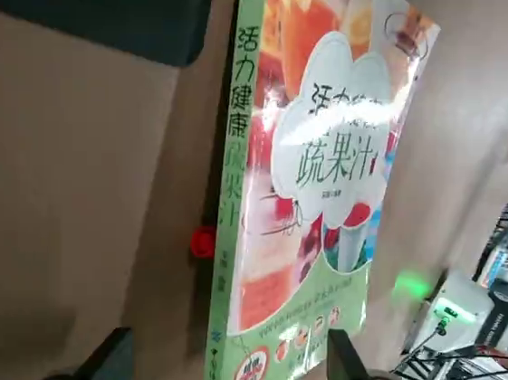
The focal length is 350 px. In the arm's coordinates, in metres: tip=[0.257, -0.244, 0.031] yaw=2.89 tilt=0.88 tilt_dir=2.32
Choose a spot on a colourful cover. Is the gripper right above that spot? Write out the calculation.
Colourful cover: at (327, 70)
Spot straight below the gripper: (213, 320)
Offset right in the picture ~ 0.091 m
Offset up in the picture ~ 0.098 m
Picture right, in the arm's axes = (cos(yaw), sin(yaw)) = (cos(2.89), sin(2.89)) = (-0.969, 0.249)
Picture up, in the arm's axes = (-sin(yaw), cos(yaw)) = (-0.249, -0.969)
Move = offset right * picture right + offset up * picture up = 0.091 * (-0.969, 0.249) + 0.098 * (-0.249, -0.969) = (-0.113, -0.072) m
Target = tip + move = (0.257, -0.244) + (-0.113, -0.072) = (0.144, -0.316) m
Length of the move = sqrt((-0.113)**2 + (-0.072)**2) = 0.134 m
Lined up (within 0.02 m)? 0.134 >= 0.02, so no
